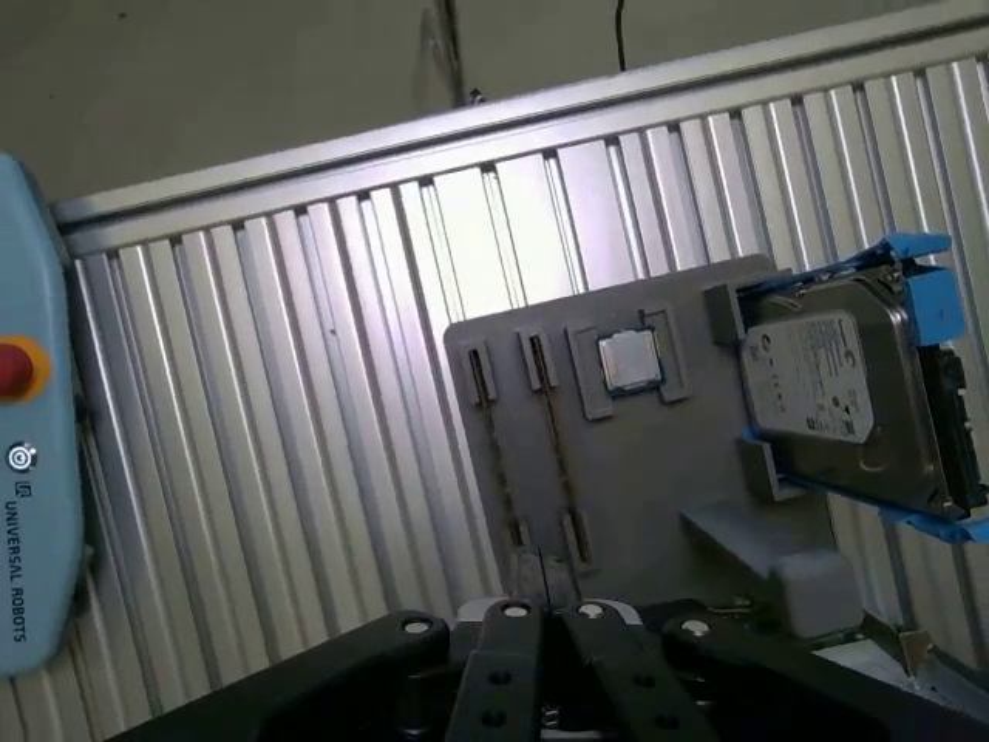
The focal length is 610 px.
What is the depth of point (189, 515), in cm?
37.7
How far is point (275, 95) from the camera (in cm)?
115.8
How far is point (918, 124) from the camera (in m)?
0.379
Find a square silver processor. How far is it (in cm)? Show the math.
Location: (629, 354)
Edges: (624, 331), (636, 390)
Span in the image = sqrt((636 - 624)^2 + (390 - 331)^2) = 60 px
True span ≈ 3.6 cm
Distance from the camera = focal length * true span / span in the image = 610 * 3.6 / 60 = 36.6 cm
